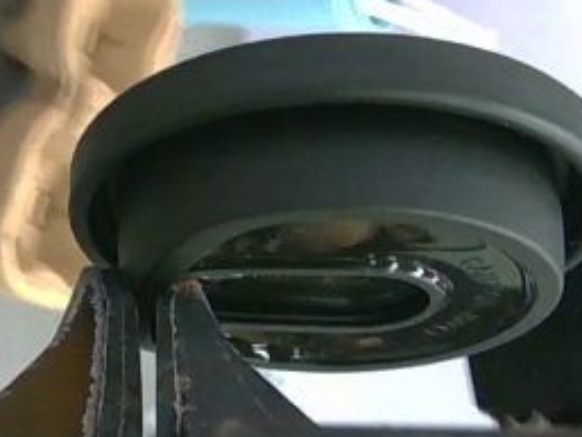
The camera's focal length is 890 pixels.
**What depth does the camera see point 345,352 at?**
around 7.1 inches

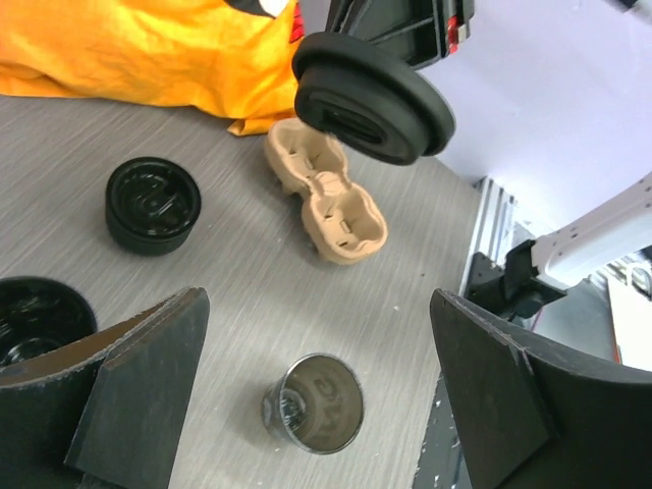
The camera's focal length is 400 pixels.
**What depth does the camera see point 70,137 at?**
around 18.1 inches

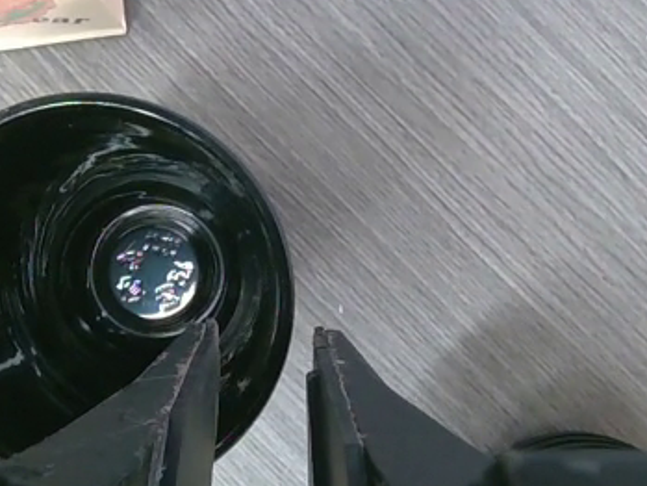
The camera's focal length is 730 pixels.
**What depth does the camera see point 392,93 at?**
around 11.2 inches

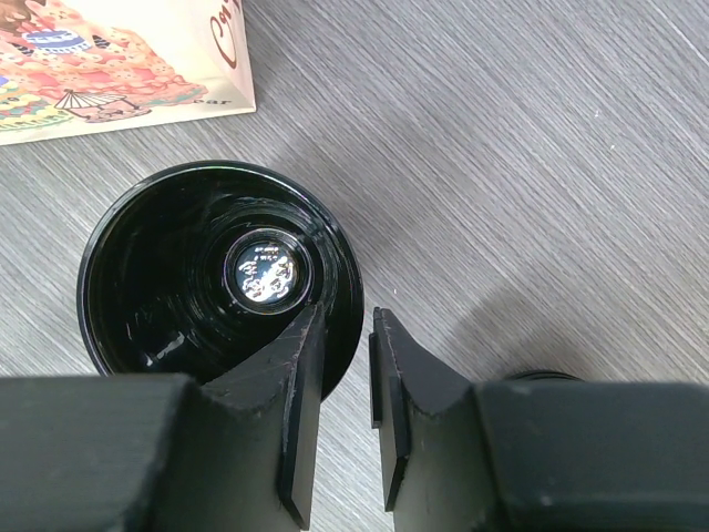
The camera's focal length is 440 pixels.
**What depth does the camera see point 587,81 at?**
around 10.0 inches

